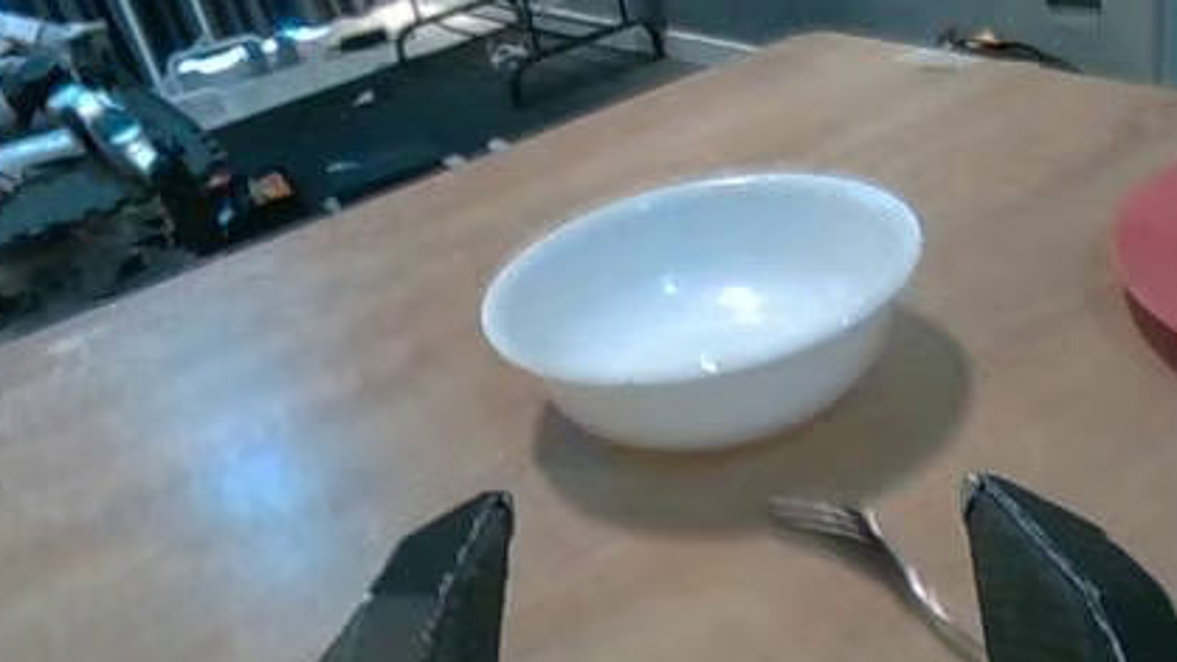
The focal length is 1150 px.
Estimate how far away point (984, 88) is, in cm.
59.8
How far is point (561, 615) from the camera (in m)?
0.311
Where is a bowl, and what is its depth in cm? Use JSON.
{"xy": [702, 302], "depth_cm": 42.6}
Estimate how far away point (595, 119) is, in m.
0.702
